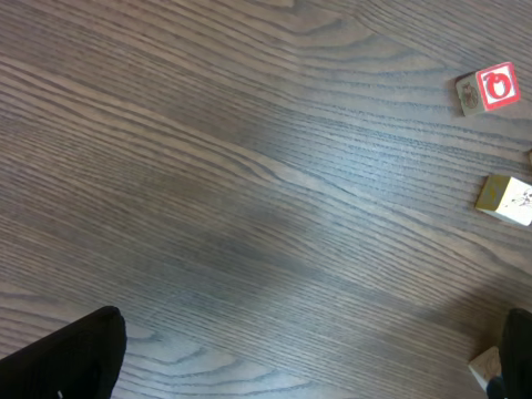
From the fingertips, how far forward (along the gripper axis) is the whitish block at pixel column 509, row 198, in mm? 175 mm.
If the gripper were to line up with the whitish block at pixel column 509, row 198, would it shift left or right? Right.
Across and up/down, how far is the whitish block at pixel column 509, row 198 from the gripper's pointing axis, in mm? 154 mm right and 46 mm down.
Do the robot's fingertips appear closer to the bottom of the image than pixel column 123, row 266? Yes.
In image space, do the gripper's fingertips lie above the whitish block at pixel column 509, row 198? No.
